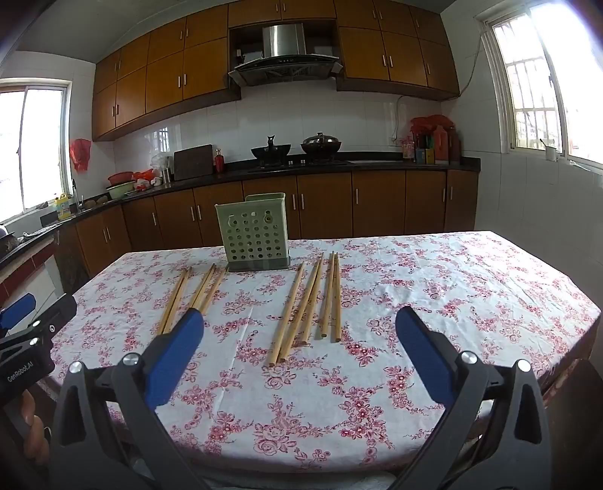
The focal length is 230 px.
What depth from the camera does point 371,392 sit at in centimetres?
18.7

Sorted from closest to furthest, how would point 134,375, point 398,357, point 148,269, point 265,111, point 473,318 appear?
1. point 134,375
2. point 398,357
3. point 473,318
4. point 148,269
5. point 265,111

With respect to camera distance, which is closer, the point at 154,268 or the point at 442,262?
the point at 442,262

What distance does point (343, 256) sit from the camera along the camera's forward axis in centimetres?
48.8

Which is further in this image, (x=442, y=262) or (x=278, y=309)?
(x=442, y=262)

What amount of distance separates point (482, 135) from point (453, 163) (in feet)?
1.305

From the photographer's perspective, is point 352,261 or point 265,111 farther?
point 265,111

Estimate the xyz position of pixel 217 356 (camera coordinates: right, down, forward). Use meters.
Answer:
(-0.100, 0.133, 0.243)

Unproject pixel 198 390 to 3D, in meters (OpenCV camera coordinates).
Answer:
(-0.109, 0.154, 0.195)

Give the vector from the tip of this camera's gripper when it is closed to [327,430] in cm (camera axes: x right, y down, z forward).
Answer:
(2.3, 12.4, 2.5)

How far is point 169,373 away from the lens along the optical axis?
0.068m

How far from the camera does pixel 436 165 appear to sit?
150.0 cm

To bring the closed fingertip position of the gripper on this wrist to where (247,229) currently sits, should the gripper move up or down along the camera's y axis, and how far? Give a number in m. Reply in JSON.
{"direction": "up", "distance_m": 0.068}

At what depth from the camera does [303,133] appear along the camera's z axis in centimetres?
186.3

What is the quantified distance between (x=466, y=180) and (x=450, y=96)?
85.0 centimetres

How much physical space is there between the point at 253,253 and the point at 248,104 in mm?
1873

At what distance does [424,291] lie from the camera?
13.19 inches

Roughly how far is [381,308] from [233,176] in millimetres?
1426

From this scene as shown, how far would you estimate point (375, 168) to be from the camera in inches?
57.14

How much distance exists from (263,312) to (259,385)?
0.421ft

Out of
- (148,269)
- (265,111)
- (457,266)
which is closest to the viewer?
(457,266)

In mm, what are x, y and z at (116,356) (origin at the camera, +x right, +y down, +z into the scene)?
(-258, 154, 220)

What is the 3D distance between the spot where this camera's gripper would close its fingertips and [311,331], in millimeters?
170

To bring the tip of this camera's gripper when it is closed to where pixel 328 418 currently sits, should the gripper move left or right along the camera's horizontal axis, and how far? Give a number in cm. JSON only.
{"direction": "right", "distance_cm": 2.5}

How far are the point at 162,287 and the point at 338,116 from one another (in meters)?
1.971

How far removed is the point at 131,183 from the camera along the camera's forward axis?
69.73 inches

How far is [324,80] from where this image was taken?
5.528ft
